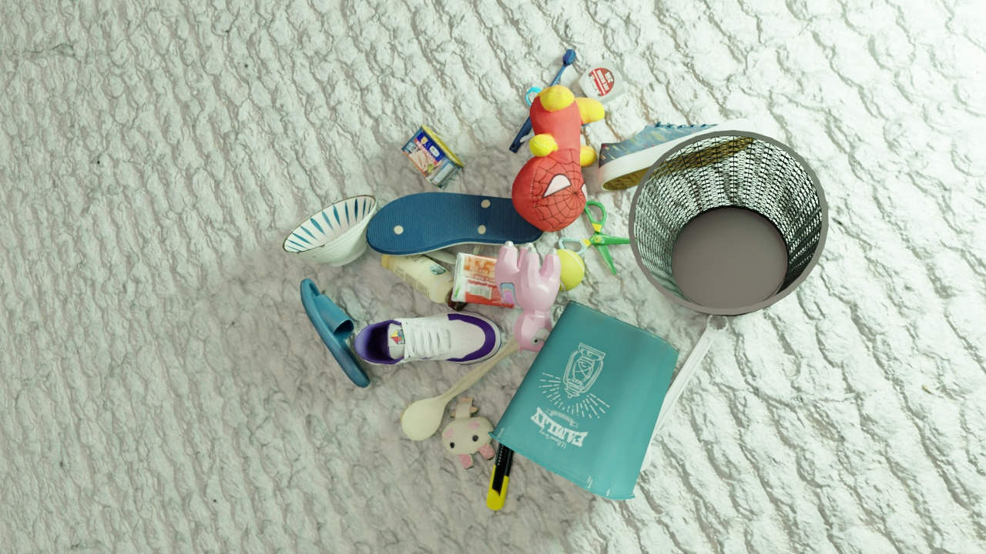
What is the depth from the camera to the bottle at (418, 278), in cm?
117.6
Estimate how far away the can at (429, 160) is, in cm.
119.6
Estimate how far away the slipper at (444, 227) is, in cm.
116.0
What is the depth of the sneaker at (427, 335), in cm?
113.7
